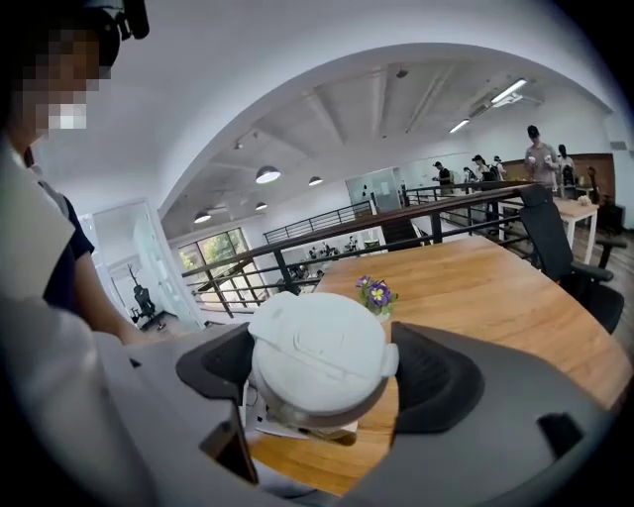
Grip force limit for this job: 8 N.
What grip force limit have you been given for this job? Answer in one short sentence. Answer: The grip force limit is 8 N.
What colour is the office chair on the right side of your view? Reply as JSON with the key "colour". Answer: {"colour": "black"}
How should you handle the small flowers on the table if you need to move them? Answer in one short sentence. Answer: Hold them gently by the base so the petals aren't crushed.
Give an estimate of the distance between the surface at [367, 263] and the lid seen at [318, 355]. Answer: 79.7cm.
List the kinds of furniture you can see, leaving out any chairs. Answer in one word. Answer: Tables
